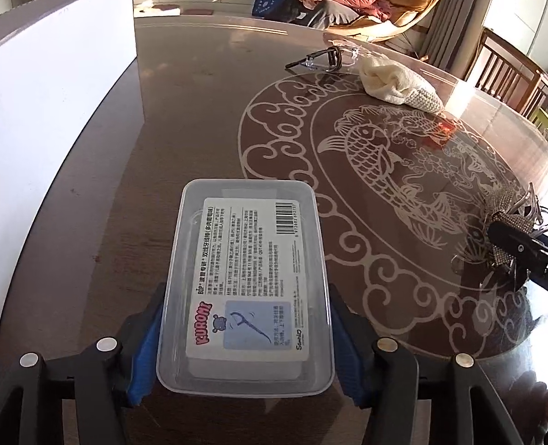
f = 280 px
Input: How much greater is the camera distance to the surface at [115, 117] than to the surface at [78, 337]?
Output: 9.5 cm
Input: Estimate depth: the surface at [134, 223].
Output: 14.9 cm
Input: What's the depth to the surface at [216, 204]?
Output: 12.3 cm
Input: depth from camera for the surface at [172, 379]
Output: 8.5 cm
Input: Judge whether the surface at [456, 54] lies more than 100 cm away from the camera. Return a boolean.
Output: True
